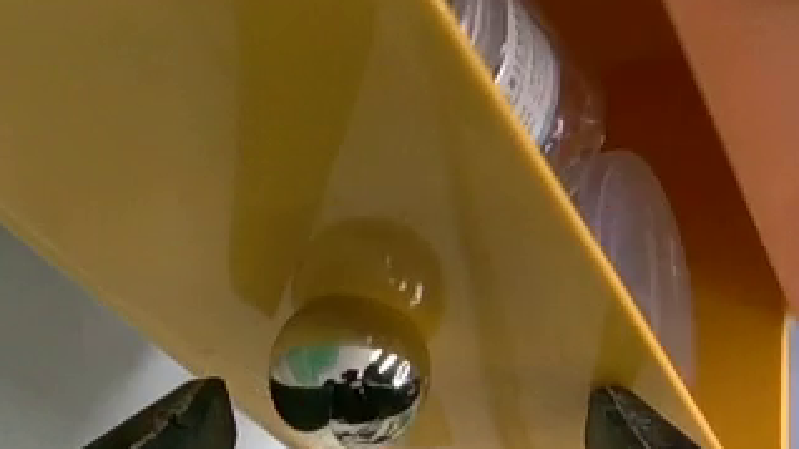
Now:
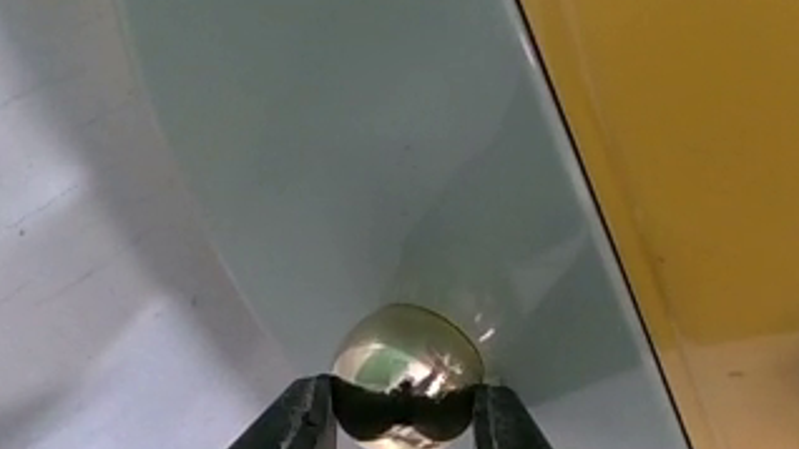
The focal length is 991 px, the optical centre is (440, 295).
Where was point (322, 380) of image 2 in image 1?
on the gripper
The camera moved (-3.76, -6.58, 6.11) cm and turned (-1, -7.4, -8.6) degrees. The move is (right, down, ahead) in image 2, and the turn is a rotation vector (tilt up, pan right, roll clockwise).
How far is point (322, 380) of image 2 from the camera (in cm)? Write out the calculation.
Match in image 1: it moves with the camera, so can't triangulate
Estimated depth: about 14.4 cm
